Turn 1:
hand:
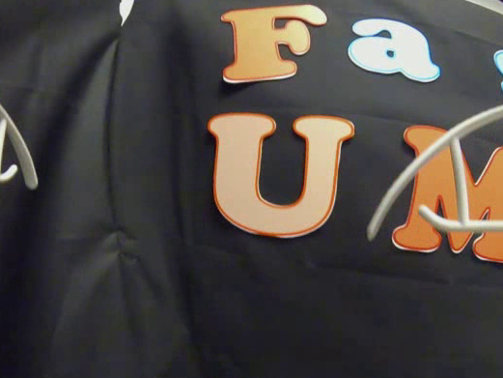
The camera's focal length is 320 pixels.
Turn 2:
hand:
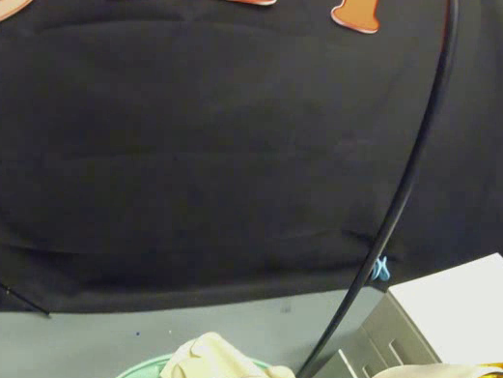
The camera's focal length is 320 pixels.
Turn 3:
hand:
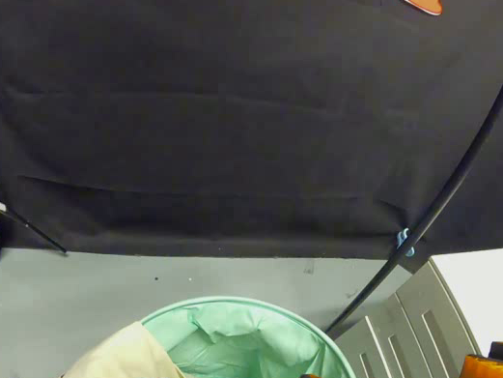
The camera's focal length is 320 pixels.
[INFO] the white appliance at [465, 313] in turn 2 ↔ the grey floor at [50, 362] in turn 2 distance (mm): 1165
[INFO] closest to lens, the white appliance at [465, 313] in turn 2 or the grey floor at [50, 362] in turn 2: white appliance
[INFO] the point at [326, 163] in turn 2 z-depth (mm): 854
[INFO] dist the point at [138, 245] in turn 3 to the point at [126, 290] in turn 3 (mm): 186
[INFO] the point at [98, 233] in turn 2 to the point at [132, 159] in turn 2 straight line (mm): 276
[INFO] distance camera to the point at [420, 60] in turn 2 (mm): 664
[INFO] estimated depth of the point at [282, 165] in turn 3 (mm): 855
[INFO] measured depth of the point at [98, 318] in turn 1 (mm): 577
